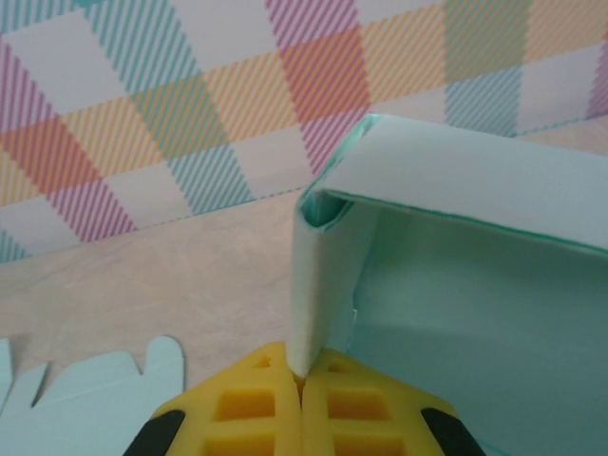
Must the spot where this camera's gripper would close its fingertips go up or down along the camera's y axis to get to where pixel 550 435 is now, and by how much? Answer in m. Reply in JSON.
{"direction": "down", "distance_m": 0.042}

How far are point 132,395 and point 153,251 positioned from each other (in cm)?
19.3

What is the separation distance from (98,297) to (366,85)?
391mm

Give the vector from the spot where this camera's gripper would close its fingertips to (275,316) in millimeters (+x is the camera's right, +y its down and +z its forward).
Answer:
(-21, 45, 248)

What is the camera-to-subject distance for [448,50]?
404mm

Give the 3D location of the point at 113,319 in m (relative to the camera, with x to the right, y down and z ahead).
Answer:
(-0.196, 0.096, 0.392)

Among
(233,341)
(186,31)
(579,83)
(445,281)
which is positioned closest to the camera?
(445,281)

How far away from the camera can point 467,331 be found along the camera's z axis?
128 mm

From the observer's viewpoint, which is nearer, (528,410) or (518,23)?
(528,410)

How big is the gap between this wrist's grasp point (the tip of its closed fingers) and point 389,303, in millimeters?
51

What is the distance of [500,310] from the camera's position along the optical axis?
0.398 ft

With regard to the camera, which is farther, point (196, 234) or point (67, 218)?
point (67, 218)

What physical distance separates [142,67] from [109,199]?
0.18m

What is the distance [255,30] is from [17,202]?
0.39 metres

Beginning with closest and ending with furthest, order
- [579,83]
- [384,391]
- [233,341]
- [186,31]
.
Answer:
[384,391] < [233,341] < [186,31] < [579,83]

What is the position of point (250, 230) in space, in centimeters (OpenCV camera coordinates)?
(-5.8, 0.1, 44.6)

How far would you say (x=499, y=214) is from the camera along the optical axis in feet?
0.19

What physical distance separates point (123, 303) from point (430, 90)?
1.390ft

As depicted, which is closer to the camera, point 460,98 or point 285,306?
point 285,306

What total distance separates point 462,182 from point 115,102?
1.454 ft

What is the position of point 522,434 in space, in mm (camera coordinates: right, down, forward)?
(86, 79, 142)

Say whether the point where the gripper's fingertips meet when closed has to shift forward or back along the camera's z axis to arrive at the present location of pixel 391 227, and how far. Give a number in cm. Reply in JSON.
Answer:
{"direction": "forward", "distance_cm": 2.5}

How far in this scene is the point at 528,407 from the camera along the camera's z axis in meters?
0.14

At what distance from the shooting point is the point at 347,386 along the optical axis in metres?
0.07

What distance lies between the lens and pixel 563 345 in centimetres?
12.0

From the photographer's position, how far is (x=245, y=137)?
0.45 meters

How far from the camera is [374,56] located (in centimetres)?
40.4
